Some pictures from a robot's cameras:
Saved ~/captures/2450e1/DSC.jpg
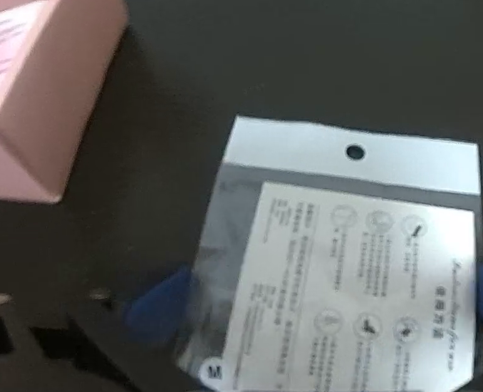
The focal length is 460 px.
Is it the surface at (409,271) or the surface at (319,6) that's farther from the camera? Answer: The surface at (319,6).
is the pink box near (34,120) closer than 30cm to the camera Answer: Yes.
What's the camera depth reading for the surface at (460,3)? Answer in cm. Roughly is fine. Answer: About 21cm.
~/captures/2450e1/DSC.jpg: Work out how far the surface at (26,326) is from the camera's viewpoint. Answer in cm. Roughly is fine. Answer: About 8cm.
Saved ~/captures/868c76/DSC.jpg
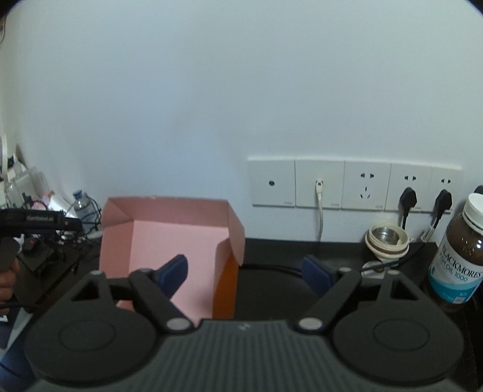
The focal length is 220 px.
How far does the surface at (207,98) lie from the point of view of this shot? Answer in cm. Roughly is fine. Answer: About 37cm.
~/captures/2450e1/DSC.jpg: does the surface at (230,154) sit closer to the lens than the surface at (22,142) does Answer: No.
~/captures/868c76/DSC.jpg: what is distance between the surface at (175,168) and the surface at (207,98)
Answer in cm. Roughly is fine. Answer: About 17cm.
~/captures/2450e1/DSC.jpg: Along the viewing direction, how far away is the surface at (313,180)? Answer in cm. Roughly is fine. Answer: About 17cm.
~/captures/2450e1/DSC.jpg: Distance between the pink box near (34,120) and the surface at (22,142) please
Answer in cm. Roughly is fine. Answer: About 1cm.
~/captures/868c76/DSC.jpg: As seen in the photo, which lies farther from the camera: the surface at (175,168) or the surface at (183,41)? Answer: The surface at (175,168).
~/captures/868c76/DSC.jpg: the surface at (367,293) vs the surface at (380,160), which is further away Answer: The surface at (380,160).
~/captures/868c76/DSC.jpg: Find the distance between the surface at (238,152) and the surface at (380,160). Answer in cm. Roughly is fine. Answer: About 27cm.
